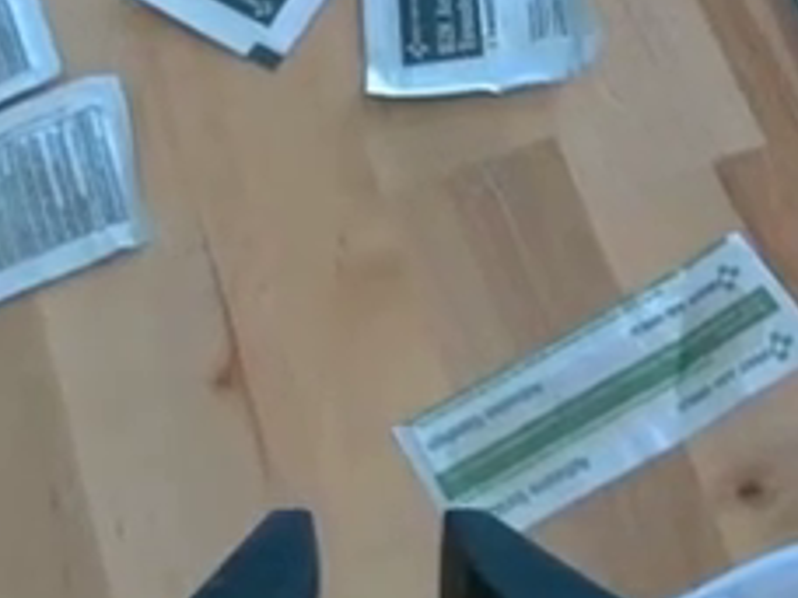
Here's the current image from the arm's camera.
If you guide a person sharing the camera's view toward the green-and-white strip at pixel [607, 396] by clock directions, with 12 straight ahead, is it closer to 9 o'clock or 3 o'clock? 3 o'clock
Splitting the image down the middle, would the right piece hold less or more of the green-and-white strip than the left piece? more
